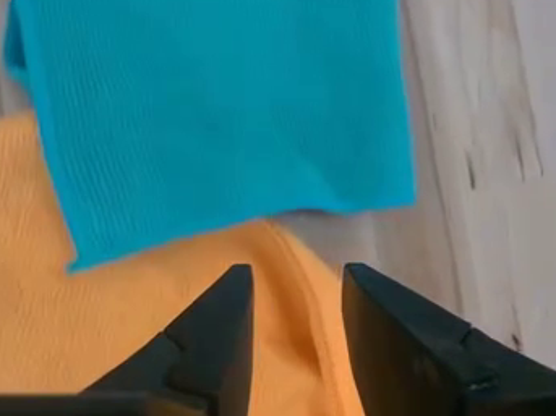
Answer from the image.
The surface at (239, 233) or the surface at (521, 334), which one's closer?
The surface at (239, 233) is the nearer one.

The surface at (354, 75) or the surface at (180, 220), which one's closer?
The surface at (180, 220) is the nearer one.

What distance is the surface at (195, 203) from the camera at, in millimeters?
172 mm, roughly.

